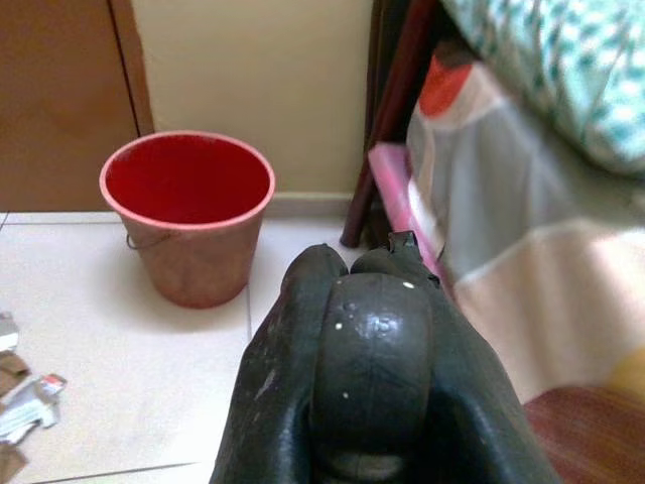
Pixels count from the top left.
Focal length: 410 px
depth from camera for the spot at pixel (x=183, y=249)
Answer:
About 72.9cm.
I need the actual distance from the black knob located at (x=372, y=348) to the spot at pixel (x=334, y=59), not the on-screen one.
Answer:
About 84.9cm.
Report the depth value at the spot at pixel (x=159, y=286).
Answer:
About 86.2cm.
Say the depth of the black knob located at (x=372, y=348).
Answer:
About 5.6cm.
